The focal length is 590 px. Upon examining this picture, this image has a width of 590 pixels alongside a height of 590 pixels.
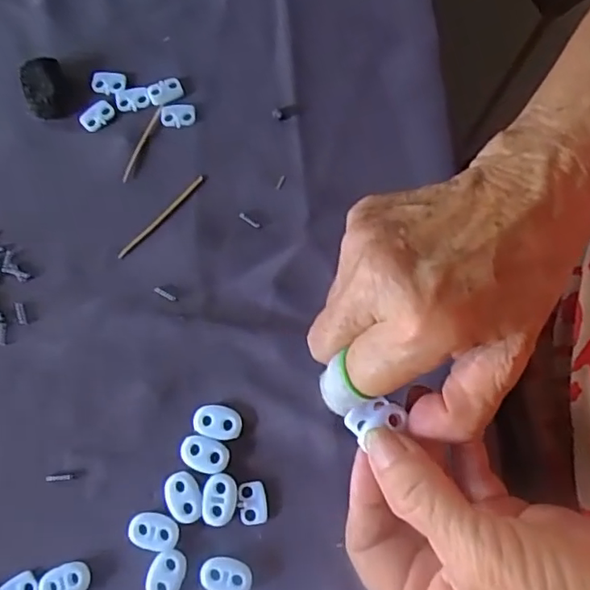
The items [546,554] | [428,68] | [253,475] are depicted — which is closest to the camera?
[546,554]

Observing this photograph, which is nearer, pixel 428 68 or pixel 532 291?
pixel 532 291

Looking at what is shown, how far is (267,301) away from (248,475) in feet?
0.274

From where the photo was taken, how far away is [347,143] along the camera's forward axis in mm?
319

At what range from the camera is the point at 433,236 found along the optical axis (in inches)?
8.00

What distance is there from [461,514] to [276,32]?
0.266 m

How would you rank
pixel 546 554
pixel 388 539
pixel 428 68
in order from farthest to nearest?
pixel 428 68 > pixel 388 539 > pixel 546 554

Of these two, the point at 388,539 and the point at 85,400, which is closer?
the point at 388,539

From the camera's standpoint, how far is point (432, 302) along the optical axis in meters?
0.190

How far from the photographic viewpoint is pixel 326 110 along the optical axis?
32.2 centimetres

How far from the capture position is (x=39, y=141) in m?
0.318

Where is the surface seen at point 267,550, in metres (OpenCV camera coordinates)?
(-0.013, 0.115, 0.264)

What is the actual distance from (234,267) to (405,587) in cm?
16.2

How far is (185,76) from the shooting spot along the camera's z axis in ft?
1.066

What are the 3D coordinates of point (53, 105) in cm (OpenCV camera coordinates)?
(-13.0, -10.2, 31.7)

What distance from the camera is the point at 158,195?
310mm

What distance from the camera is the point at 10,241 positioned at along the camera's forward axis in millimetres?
305

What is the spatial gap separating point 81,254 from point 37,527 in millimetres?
133

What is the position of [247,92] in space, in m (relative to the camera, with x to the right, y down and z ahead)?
(-0.026, -0.110, 0.320)

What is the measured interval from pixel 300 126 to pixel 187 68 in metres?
0.072

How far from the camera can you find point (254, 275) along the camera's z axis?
0.966 feet

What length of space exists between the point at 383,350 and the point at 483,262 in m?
0.044

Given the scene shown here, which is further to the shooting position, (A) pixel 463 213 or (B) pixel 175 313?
(B) pixel 175 313
